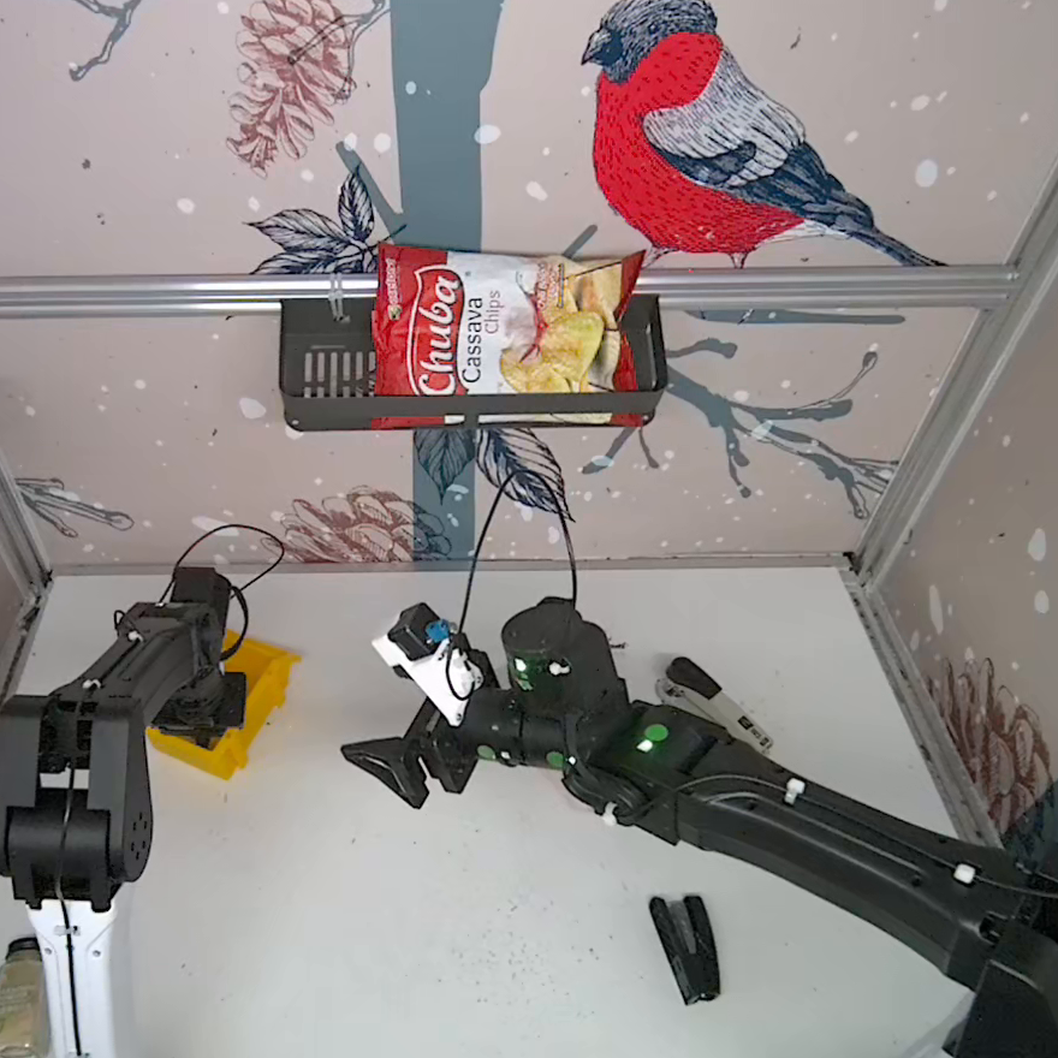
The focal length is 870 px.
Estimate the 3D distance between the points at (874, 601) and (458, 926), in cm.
78.6
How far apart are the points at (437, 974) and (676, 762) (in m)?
0.420
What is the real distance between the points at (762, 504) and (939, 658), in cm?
29.8
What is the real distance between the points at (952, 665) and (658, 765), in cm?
74.7
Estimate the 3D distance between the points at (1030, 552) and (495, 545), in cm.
63.0
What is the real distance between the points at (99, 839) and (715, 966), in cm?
60.6
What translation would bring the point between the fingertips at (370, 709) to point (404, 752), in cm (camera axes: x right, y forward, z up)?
2.9, -9.6, -2.4
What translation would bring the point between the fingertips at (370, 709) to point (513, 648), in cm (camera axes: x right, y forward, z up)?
10.4, -15.8, 5.4
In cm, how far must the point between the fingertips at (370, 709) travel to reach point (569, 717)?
21.3
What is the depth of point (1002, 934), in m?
0.436
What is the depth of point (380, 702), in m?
1.092
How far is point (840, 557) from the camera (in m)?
1.277
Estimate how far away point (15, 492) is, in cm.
116.8
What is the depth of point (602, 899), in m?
0.921
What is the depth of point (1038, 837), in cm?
95.0
